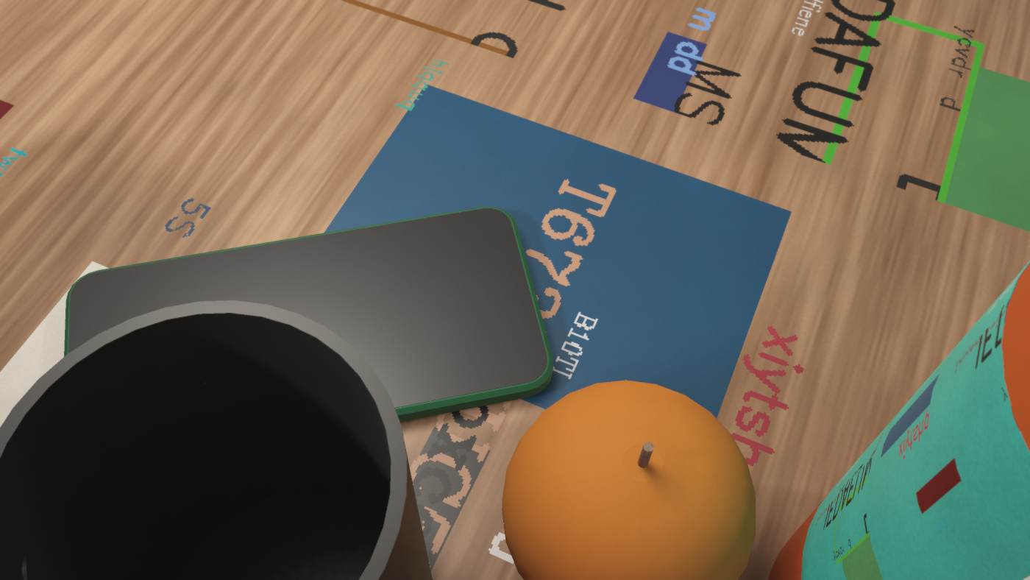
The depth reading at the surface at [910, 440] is 177mm.
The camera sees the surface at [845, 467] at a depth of 293mm.
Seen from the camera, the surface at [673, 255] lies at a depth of 334mm.
